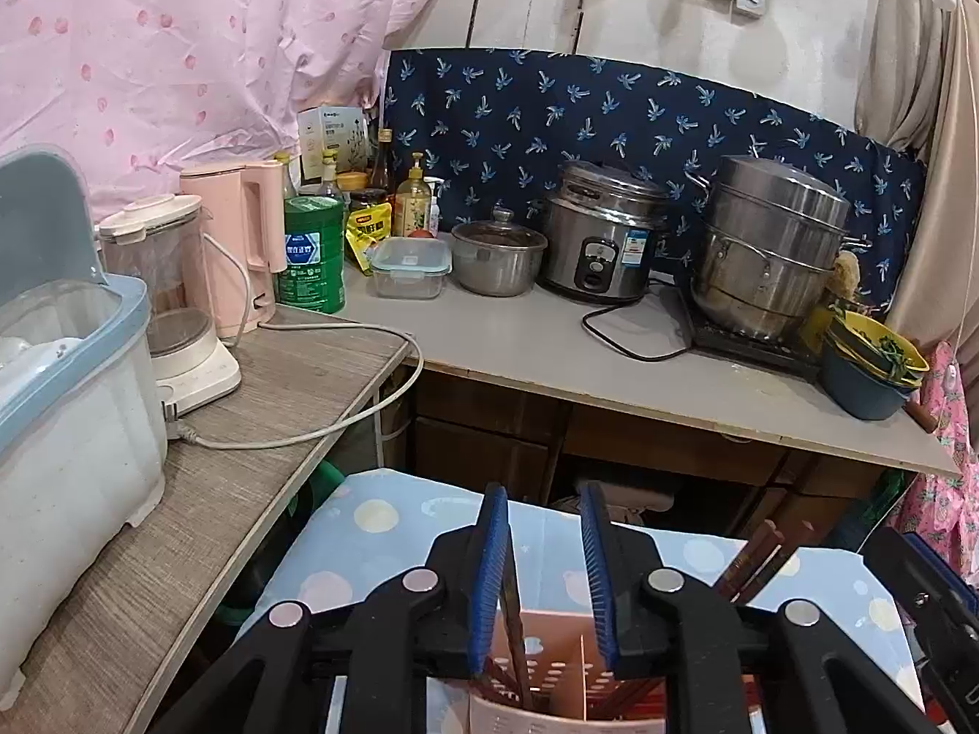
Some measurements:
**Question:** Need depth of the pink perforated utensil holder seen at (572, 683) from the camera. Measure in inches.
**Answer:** 8.9in

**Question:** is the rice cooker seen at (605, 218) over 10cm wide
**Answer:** yes

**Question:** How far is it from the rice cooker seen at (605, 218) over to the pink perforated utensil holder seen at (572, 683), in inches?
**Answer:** 29.7in

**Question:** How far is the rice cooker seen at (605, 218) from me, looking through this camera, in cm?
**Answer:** 79.9cm

